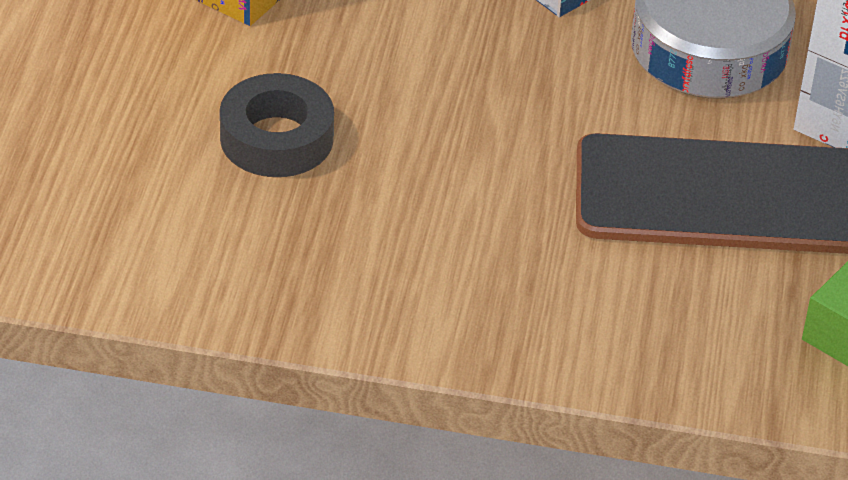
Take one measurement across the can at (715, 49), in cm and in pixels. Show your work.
Physical span ~ 8.3 cm
Edge pixels: (632, 49), (789, 49)
Span in the image = 789 - 632 = 157 px
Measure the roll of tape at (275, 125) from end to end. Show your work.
Physical span ~ 5.7 cm
Edge pixels: (220, 125), (333, 125)
Span in the image = 333 - 220 = 113 px
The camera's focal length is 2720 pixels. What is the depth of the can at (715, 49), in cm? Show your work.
Depth = focal length * physical span / span in the image = 2720 * 8.3 / 157 = 143.8 cm
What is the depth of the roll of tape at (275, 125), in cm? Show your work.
Depth = focal length * physical span / span in the image = 2720 * 5.7 / 113 = 137.2 cm
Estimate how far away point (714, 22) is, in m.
1.428
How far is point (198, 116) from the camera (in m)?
1.412
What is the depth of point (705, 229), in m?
1.356
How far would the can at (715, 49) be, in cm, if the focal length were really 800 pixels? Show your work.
Depth = focal length * physical span / span in the image = 800 * 8.3 / 157 = 42.3 cm
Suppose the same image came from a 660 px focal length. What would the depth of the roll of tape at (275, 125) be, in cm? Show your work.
Depth = focal length * physical span / span in the image = 660 * 5.7 / 113 = 33.3 cm
